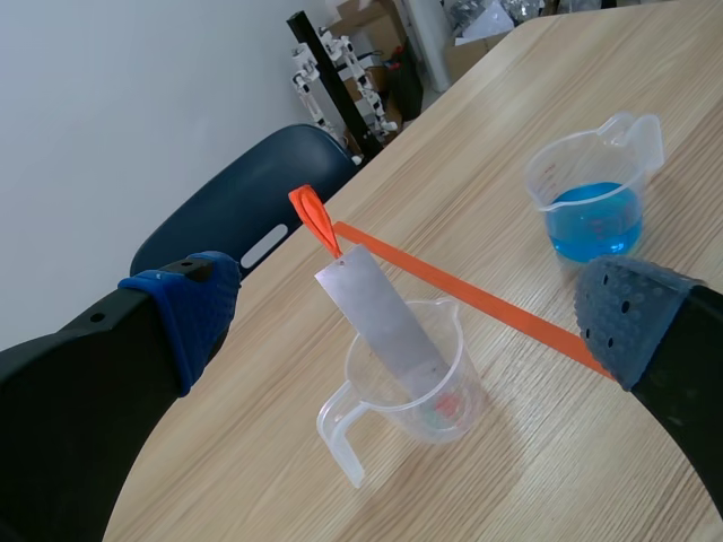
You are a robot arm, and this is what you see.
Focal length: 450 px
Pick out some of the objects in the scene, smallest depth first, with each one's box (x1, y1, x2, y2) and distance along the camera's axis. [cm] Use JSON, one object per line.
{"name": "clear plastic measuring cup", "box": [317, 299, 484, 488], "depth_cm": 30.8}
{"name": "orange tape strip", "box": [333, 222, 611, 378], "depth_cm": 38.4}
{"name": "measuring cup with blue liquid", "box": [526, 112, 665, 263], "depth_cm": 41.3}
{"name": "dark blue chair", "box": [130, 124, 358, 277], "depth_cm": 78.9}
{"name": "cardboard box", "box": [329, 0, 407, 60], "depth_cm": 227.3}
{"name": "cardboard box", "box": [444, 33, 508, 82], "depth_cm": 236.0}

